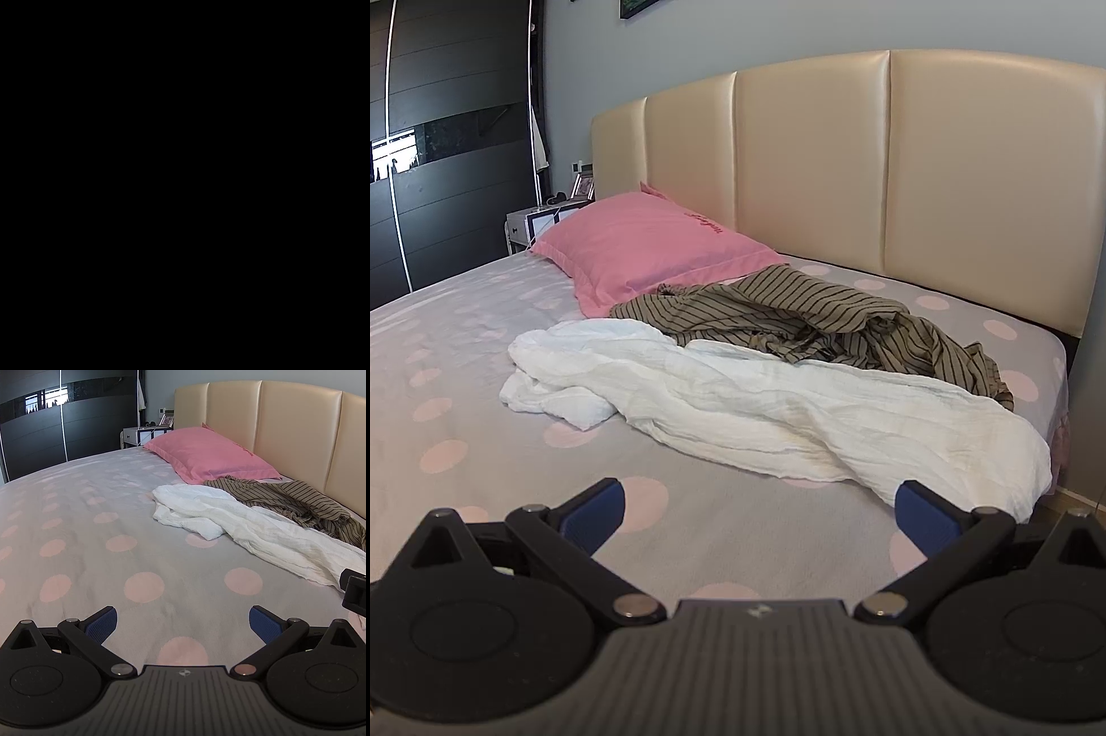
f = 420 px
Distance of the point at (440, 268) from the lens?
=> Maybe 194.1 centimetres.
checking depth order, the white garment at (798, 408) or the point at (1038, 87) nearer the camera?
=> Should be the white garment at (798, 408).
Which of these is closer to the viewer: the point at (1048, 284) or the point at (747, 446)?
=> The nearer one is the point at (747, 446).
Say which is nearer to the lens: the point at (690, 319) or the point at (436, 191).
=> It looks like the point at (690, 319) is nearer.
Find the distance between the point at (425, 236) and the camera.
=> Roughly 182.0 centimetres.
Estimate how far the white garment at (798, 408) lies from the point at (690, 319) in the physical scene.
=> Close to 28.5 centimetres.
